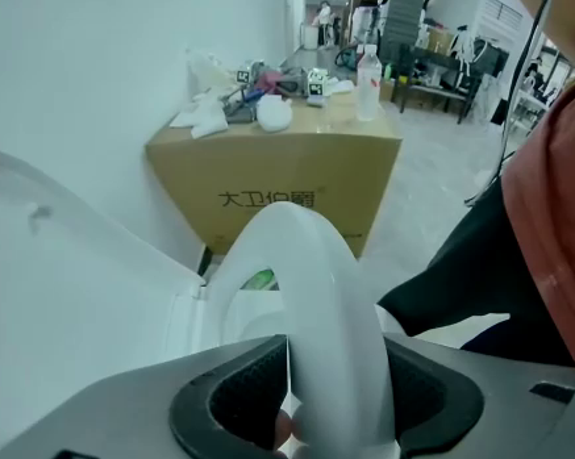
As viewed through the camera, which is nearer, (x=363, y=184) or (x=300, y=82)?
(x=363, y=184)

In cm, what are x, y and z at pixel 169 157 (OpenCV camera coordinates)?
(-38.1, -22.8, 58.8)

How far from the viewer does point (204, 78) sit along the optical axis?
2.528 feet

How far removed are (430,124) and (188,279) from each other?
8.587 ft

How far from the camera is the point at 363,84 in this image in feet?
1.528

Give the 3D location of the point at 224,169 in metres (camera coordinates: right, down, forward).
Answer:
(-0.197, -0.186, 0.604)

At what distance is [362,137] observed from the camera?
0.477 m

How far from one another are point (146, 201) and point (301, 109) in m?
0.604

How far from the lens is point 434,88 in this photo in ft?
5.622

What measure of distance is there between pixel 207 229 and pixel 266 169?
444mm

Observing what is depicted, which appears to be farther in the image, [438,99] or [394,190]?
[438,99]

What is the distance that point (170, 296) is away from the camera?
0.413m

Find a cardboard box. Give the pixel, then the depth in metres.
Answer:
[279, 186], 0.635 metres

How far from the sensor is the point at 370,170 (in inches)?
21.41

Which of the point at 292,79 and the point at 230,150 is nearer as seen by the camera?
the point at 230,150

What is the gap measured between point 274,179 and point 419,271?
81.2cm

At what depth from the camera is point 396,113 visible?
1.900 m

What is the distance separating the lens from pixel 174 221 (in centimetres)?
77.2

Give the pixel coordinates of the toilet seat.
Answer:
(320, 296)
